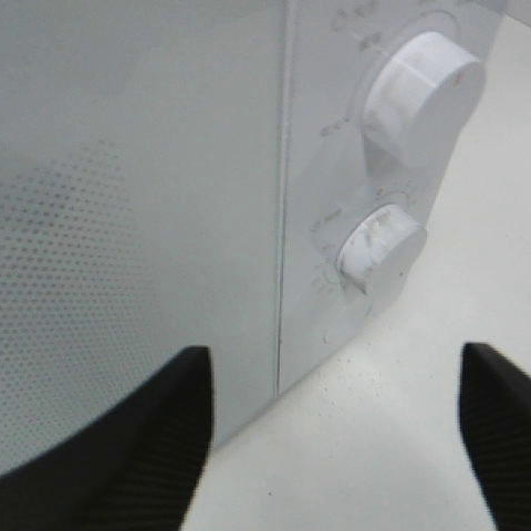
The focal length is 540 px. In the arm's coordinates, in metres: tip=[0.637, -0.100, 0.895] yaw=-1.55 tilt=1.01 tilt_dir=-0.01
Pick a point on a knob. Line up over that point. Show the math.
Knob: at (424, 94)
Where the gripper would land: (306, 529)
Offset right in the picture ~ 0.026 m
Offset up in the picture ~ 0.089 m
Picture right, in the arm's axes = (cos(yaw), sin(yaw)) = (cos(-1.55), sin(-1.55)) = (0.021, -1.000)
Picture up, in the arm's axes = (-sin(yaw), cos(yaw)) = (1.000, 0.021)
Move = offset right * picture right + offset up * picture up = 0.026 * (0.021, -1.000) + 0.089 * (1.000, 0.021) = (0.090, -0.024) m
New position = tip + move = (0.637, -0.100) + (0.090, -0.024) = (0.727, -0.124) m
Length of the move = sqrt(0.090**2 + (-0.024)**2) = 0.093 m
Lined up to begin with (within 0.02 m)? 0.093 >= 0.02, so no
